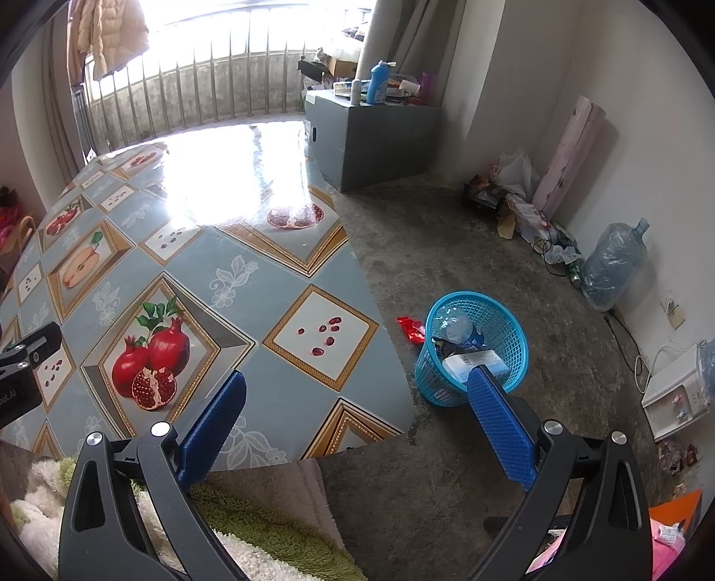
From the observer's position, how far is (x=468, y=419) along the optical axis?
0.637 m

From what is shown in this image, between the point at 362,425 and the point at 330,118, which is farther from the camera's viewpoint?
the point at 330,118

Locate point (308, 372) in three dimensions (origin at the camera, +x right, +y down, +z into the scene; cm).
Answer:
(-3.4, 5.5, 18.9)

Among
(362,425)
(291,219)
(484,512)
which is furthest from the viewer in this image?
(484,512)

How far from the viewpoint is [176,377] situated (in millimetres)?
170

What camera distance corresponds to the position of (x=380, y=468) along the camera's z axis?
1.808 ft

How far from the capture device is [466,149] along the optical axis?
3.855ft

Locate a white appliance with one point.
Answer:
(675, 393)

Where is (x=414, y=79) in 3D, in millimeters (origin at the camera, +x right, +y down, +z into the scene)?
(294, -1078, 1042)

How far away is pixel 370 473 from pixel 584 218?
1594 mm

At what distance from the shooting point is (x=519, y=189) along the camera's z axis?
47.97 inches

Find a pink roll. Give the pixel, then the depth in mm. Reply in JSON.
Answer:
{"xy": [571, 152], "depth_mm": 897}

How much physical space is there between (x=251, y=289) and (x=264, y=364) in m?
0.071

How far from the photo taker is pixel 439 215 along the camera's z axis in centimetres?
116.4

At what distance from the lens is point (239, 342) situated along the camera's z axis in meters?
0.195

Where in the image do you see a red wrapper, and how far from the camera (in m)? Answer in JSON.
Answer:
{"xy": [411, 328], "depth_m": 0.784}

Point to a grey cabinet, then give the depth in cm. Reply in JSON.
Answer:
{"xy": [371, 133], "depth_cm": 100.7}

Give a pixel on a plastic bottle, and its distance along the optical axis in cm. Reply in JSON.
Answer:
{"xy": [456, 328], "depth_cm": 51.0}

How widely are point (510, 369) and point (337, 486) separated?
0.476 meters

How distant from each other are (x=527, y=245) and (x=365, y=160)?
862 millimetres

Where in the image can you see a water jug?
(612,264)

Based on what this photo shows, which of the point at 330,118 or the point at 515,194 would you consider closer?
the point at 330,118

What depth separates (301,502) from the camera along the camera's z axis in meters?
0.190
